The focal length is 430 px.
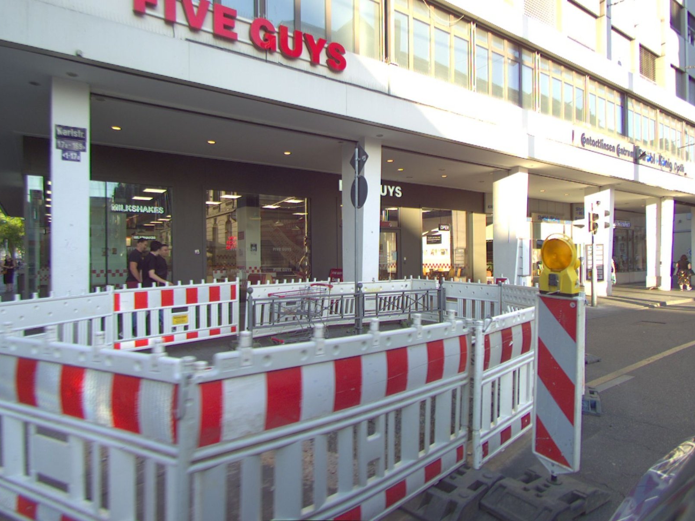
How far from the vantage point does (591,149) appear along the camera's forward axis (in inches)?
551

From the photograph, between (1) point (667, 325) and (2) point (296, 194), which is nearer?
(1) point (667, 325)

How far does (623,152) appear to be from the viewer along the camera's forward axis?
50.0ft

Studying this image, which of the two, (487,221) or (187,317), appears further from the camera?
(487,221)

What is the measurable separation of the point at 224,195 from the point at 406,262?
6679mm

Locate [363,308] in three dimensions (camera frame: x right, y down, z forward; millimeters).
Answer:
(350, 1004, 9522)

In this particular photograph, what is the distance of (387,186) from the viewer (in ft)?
49.0

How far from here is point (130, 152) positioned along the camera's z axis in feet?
32.8

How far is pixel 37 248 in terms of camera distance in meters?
24.0

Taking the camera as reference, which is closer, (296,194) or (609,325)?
(609,325)

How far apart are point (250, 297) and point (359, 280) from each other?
3.19 meters

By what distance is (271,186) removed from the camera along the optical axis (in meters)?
12.3

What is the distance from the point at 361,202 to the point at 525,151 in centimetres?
505

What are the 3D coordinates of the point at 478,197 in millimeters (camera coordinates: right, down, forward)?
(5319, -2464, 17960)

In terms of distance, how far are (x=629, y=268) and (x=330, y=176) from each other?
21886 millimetres

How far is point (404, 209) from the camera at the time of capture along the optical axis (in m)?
15.5

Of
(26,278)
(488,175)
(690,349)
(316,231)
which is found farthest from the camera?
(488,175)

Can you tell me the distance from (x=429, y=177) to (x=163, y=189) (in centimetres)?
886

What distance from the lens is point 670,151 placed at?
1765cm

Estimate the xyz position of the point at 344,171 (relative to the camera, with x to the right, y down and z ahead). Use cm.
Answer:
(-8, -205, 1029)

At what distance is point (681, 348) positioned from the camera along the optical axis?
7.36m

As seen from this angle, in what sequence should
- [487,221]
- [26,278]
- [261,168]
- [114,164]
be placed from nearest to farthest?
[26,278], [114,164], [261,168], [487,221]

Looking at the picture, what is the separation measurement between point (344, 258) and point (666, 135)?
16.6m
